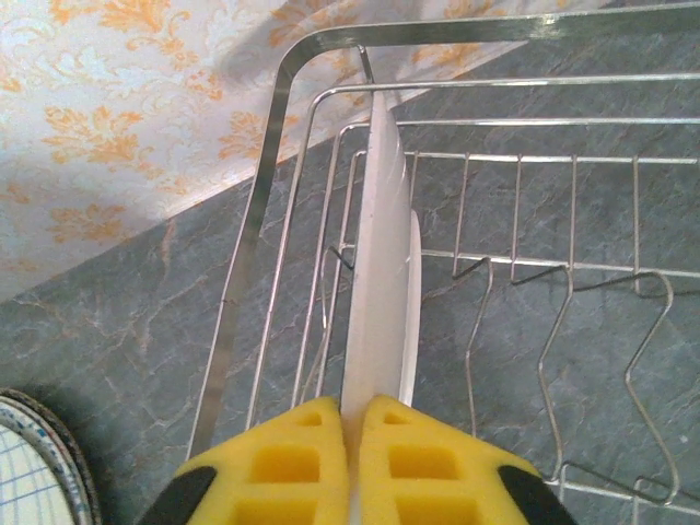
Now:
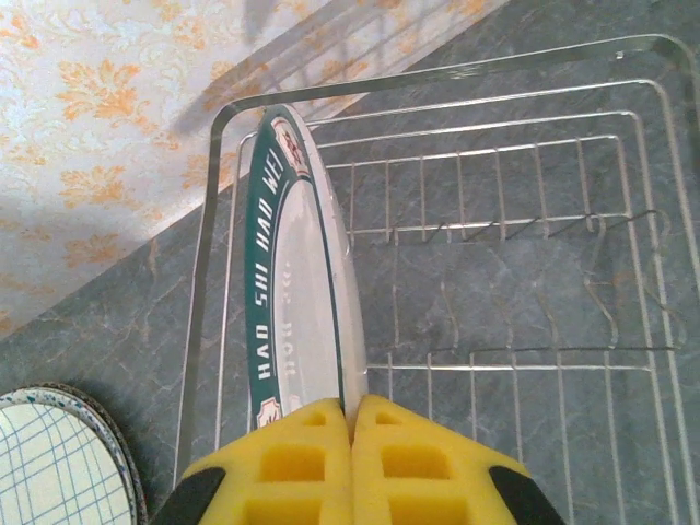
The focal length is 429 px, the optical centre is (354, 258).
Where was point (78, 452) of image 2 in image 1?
[31, 497]
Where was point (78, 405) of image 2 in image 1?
[40, 431]
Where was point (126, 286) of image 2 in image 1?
[128, 275]
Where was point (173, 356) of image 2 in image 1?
[176, 381]
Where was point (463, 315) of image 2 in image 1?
[606, 400]
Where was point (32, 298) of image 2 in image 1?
[6, 274]
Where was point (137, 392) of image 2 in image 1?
[123, 421]
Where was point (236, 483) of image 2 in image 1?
on the gripper
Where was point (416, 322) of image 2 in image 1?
[531, 397]
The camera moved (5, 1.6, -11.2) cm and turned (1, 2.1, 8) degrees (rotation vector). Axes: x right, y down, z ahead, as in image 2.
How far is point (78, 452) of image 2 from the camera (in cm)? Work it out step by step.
In image 1: (31, 497)
Lens distortion: small
Corrected for the turn = (31, 497) rotated by (-1, -2.1, -8) degrees = (41, 559)
Shift in y = 559 - 452 = 107 px
Pixels from centre = 559 - 258 = 301 px
Depth = (focal length × move down - pixels from centre × move ahead) / shift = (429 × 1.6 - 301 × (-11.2)) / 107 = (686.4 - (-3371.2)) / 107 = 4057.6 / 107 = 37.9 cm
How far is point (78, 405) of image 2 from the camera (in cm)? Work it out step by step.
In image 1: (40, 431)
Lens distortion: small
Corrected for the turn = (40, 431) rotated by (-1, -2.1, -8) degrees = (41, 489)
Shift in y = 489 - 405 = 84 px
Pixels from centre = 489 - 258 = 231 px
Depth = (focal length × move down - pixels from centre × move ahead) / shift = (429 × 1.6 - 231 × (-11.2)) / 84 = (686.4 - (-2587.2)) / 84 = 3273.6 / 84 = 39.0 cm
